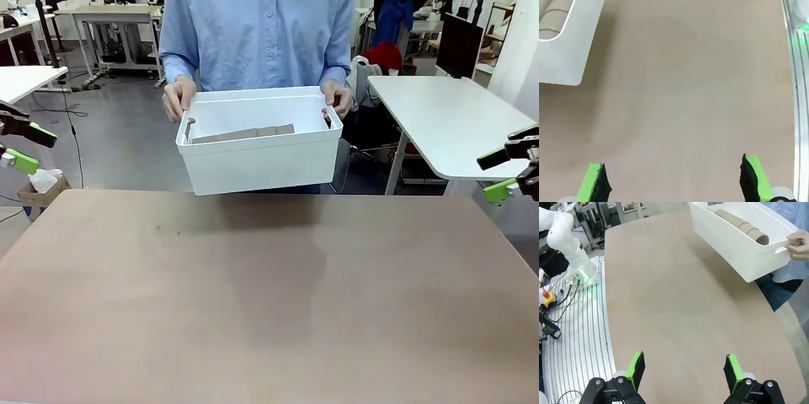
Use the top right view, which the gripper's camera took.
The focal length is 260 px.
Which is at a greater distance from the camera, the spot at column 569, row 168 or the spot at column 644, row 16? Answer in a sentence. Between the spot at column 569, row 168 and the spot at column 644, row 16, the one lying at greater depth is the spot at column 644, row 16.
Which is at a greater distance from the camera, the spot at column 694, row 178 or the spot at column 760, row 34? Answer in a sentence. Between the spot at column 694, row 178 and the spot at column 760, row 34, the one lying at greater depth is the spot at column 760, row 34.
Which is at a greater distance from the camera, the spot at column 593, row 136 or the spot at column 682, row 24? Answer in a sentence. Between the spot at column 593, row 136 and the spot at column 682, row 24, the one lying at greater depth is the spot at column 682, row 24.
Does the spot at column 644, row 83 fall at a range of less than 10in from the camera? no
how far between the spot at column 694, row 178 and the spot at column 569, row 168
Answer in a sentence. The real-world distance between the spot at column 694, row 178 and the spot at column 569, row 168 is approximately 9.5in.
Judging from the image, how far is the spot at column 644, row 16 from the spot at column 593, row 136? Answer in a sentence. The estimated distance from the spot at column 593, row 136 to the spot at column 644, row 16 is 13.9in.
